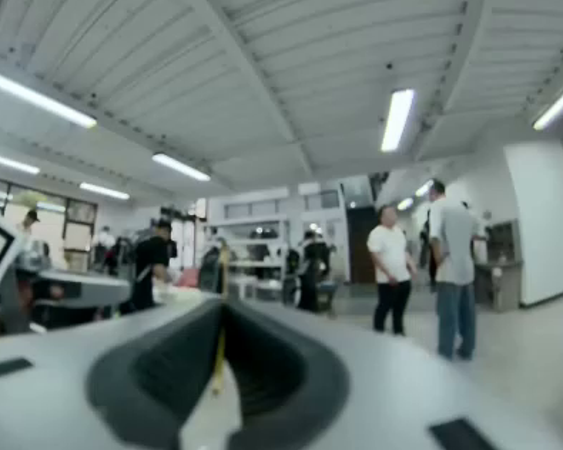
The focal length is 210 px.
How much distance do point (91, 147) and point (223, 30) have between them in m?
3.14

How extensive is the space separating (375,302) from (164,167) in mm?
4840

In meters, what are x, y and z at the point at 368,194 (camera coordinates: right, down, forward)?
(2.797, -0.922, 6.848)

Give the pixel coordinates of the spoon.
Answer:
[218,362]

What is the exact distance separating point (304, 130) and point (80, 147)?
148.23 inches

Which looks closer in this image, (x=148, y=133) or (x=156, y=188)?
(x=148, y=133)

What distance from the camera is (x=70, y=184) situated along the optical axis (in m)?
3.84

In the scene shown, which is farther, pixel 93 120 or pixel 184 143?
pixel 184 143

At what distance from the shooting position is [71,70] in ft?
3.56

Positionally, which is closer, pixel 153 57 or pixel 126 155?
pixel 153 57

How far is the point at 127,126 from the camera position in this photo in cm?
219.2

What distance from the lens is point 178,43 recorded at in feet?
4.13

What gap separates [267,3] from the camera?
1079 millimetres

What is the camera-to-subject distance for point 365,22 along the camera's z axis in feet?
4.25

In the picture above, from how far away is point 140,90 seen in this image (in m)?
1.66

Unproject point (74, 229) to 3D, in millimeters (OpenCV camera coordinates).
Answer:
(-5635, 342, 4187)

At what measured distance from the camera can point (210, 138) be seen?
9.566 ft

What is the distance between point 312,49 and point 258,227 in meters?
3.37
